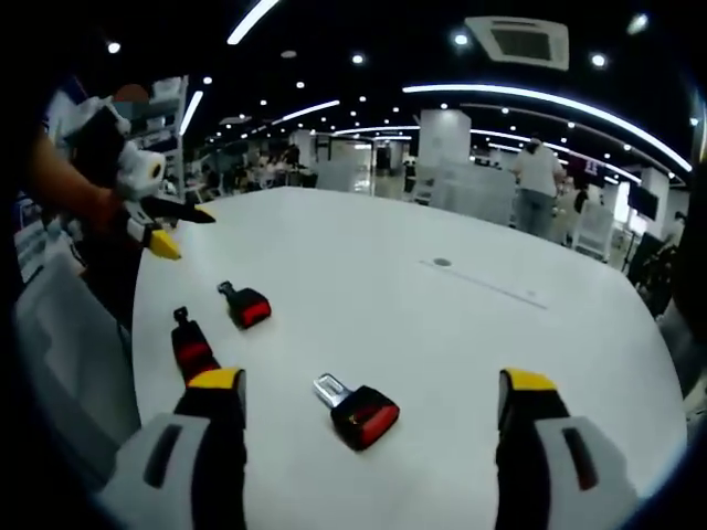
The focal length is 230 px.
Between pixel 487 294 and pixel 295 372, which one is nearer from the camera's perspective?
pixel 295 372

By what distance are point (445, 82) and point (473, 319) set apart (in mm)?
4939

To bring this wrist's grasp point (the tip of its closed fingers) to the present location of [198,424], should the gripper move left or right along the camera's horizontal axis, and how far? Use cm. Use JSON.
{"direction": "left", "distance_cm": 6.3}

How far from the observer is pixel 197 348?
8.66 inches

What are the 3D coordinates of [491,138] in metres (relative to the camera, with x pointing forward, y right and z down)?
(5.026, 3.608, -3.690)

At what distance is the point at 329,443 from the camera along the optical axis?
16.8 cm

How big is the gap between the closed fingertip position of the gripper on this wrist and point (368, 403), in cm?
8.0

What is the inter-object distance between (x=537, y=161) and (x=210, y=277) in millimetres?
3061

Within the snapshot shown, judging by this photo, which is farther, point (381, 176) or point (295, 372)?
point (381, 176)

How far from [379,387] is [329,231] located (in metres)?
0.54

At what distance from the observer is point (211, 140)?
4642 mm

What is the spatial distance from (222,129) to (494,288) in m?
7.16

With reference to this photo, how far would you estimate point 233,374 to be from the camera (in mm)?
90

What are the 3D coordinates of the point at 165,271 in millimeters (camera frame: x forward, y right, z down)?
(440, -502, 1)

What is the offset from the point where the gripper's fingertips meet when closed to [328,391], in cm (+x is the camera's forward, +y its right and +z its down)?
(9.4, -3.9, 6.5)

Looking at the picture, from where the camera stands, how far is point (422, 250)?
0.59 meters

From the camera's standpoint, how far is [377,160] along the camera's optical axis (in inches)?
221.64

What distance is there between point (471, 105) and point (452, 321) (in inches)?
230.68

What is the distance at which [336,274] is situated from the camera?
0.46 metres

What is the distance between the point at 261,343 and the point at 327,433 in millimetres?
151

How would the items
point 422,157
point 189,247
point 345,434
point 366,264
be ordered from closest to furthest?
point 345,434 → point 366,264 → point 189,247 → point 422,157

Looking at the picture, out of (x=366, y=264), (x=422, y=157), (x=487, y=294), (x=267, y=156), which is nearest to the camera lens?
(x=487, y=294)

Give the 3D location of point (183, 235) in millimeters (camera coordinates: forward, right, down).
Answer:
(681, -665, -130)

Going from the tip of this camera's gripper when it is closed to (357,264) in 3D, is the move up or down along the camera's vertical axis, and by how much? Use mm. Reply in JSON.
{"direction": "up", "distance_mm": 75}

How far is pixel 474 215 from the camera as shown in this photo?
110.3 centimetres

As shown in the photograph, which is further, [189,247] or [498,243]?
[498,243]

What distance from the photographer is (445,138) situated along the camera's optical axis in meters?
4.34
